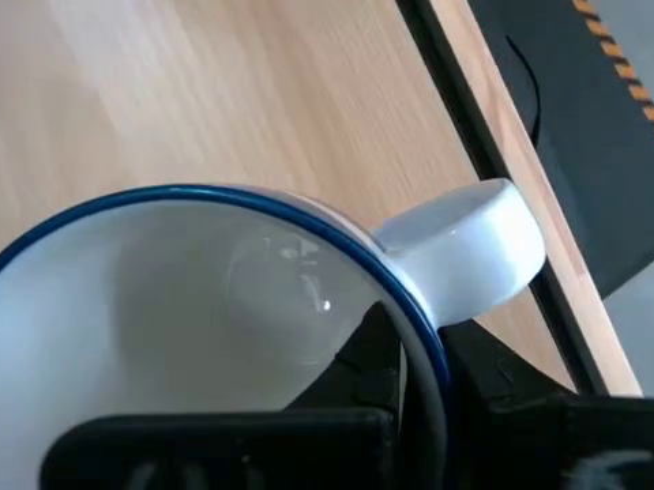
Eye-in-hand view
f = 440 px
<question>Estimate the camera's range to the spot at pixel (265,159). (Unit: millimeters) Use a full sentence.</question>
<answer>The camera is separated from the spot at pixel (265,159) by 185 mm.</answer>
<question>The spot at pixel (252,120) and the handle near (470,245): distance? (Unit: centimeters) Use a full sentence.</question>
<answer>The 3D distance between the spot at pixel (252,120) and the handle near (470,245) comes to 12.2 cm.</answer>
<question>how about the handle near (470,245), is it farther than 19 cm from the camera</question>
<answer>no</answer>
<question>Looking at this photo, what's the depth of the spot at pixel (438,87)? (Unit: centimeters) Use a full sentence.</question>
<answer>In camera coordinates, the spot at pixel (438,87) has a depth of 19.3 cm.</answer>
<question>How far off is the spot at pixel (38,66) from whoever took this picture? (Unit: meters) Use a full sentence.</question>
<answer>Along the camera's viewing axis, the spot at pixel (38,66) is 0.186 m out.</answer>
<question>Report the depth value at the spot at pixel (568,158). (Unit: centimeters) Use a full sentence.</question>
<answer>The spot at pixel (568,158) sits 98.6 cm from the camera.</answer>
